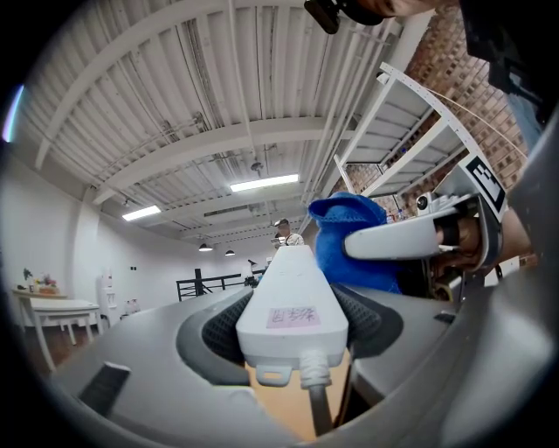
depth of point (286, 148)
214 cm.
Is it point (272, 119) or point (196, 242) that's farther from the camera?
Point (196, 242).
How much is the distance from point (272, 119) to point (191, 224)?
382 cm.
